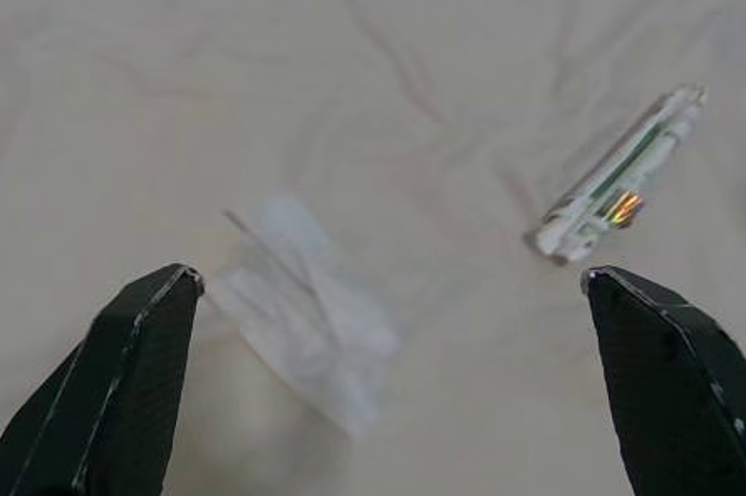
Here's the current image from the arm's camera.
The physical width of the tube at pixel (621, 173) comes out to 0.031 m.
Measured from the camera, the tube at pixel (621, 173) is 0.380 m away.
